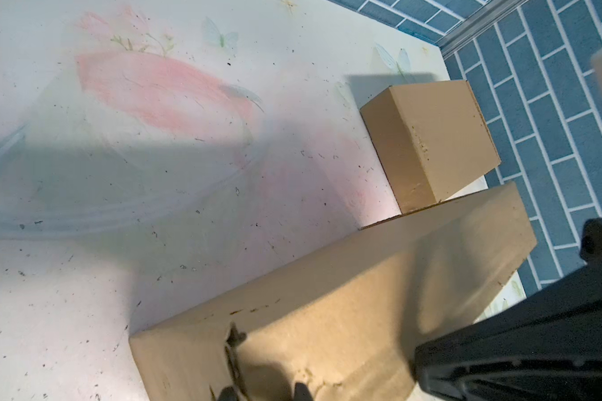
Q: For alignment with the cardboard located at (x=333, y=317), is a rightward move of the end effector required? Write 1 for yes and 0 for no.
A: 1
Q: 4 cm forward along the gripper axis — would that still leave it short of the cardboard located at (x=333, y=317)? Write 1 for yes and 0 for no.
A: 0
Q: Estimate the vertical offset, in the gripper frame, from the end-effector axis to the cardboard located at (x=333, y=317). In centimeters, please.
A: 1.0 cm up
